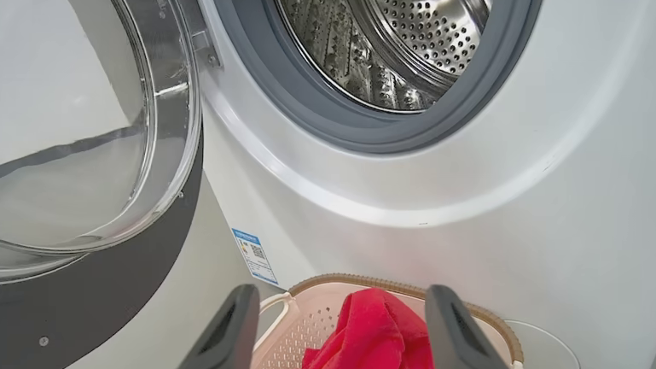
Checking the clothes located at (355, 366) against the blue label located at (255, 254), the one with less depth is the clothes.
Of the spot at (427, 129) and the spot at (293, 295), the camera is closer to the spot at (427, 129).
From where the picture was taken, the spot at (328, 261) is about 24 inches away.
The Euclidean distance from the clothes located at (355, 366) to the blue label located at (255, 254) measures 15 inches.
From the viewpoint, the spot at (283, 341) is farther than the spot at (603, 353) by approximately 5 inches.
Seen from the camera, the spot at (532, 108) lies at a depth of 14 inches.
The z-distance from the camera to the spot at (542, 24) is 13 inches.
